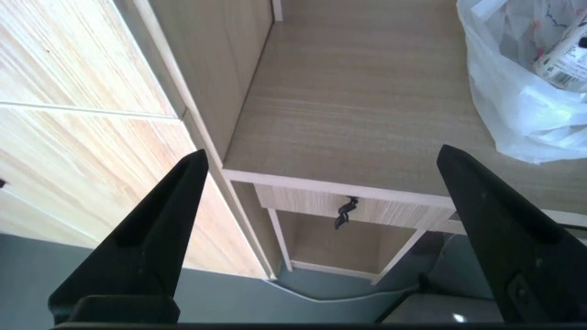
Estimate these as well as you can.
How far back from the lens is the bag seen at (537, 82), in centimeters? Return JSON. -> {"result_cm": 30.1}
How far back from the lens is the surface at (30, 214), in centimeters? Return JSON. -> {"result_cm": 67.5}
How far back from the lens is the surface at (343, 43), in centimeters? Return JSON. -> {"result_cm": 49.4}
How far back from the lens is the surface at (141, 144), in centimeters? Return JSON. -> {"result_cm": 32.5}
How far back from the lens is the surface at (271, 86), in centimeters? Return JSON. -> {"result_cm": 44.8}
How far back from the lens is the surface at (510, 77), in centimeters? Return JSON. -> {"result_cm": 32.4}
